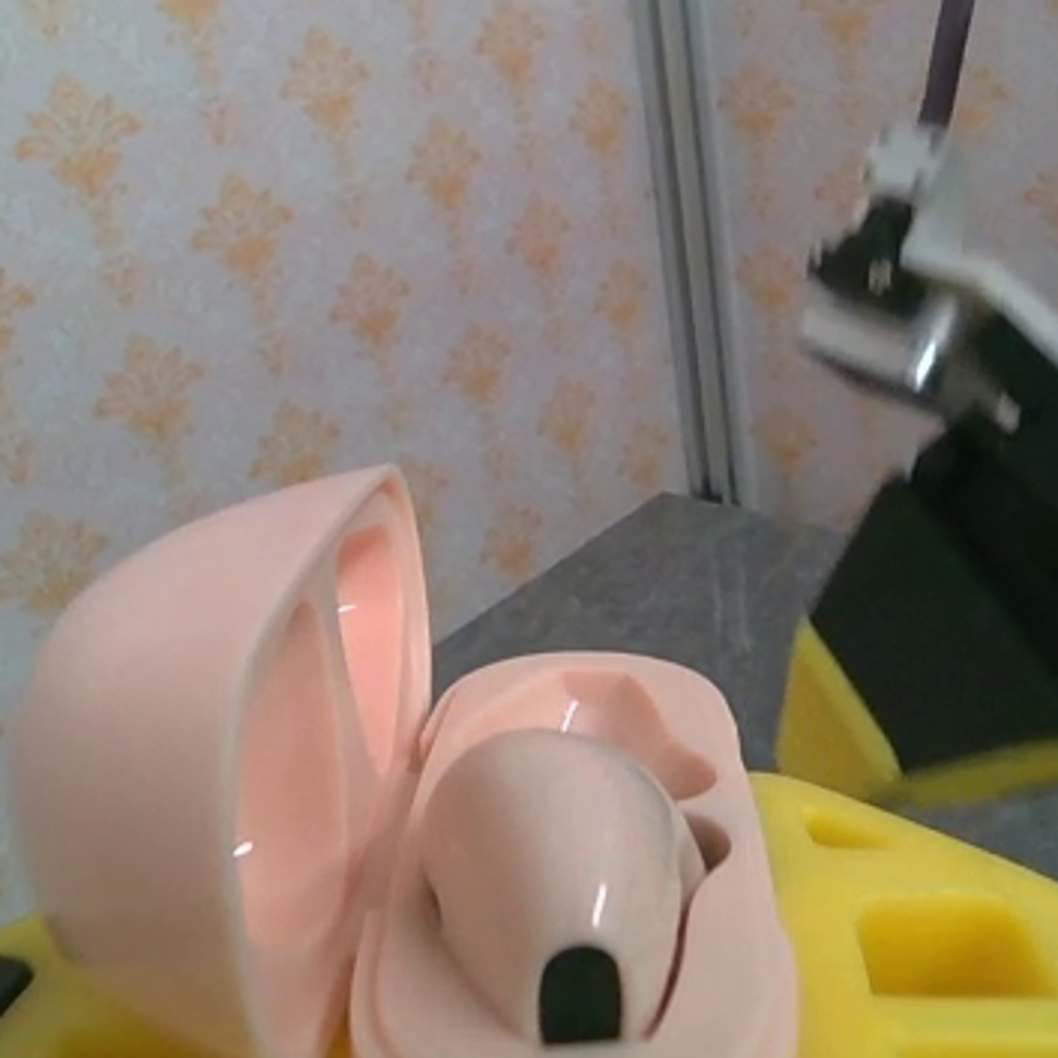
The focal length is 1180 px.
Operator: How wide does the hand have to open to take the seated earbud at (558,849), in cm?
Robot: 1.5 centimetres.
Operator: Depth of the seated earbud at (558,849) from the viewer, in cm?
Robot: 5.8 centimetres.
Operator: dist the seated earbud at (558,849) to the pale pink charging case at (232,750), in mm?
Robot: 17 millimetres.
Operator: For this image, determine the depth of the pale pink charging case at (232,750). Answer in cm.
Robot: 5.4 centimetres.
